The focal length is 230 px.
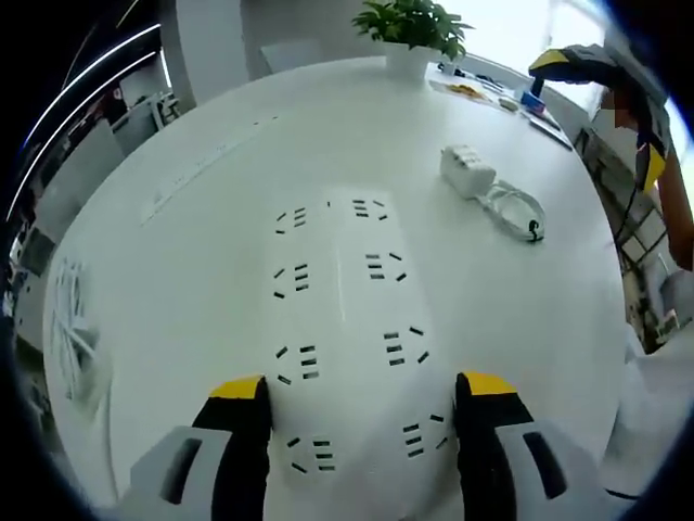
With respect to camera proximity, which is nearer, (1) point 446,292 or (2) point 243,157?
(1) point 446,292

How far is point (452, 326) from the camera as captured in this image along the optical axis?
13.5 centimetres

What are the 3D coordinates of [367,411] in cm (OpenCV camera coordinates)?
(0.4, 6.0, 8.4)

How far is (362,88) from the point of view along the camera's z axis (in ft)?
1.337

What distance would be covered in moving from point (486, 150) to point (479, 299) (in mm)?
249

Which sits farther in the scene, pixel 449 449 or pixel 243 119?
pixel 243 119

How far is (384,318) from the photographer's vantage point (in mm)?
109

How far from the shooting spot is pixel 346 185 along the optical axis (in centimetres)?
20.3

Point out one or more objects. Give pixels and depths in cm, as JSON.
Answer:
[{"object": "boxy white charger", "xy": [467, 172], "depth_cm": 17.4}, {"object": "power strip", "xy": [345, 326], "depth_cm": 10.5}, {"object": "smooth white desk", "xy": [195, 239], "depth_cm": 17.3}]

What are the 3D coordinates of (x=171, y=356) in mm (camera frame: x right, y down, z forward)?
(-136, 63, 118)

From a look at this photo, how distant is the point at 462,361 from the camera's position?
0.402ft

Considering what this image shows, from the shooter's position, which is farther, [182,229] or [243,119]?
[243,119]

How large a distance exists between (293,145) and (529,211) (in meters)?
0.288

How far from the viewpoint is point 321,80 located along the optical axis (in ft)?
1.549

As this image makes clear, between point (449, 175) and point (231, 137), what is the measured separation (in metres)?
0.329

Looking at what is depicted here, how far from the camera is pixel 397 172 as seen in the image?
216 millimetres

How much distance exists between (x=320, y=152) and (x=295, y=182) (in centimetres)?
6.1

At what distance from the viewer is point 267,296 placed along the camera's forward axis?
121mm
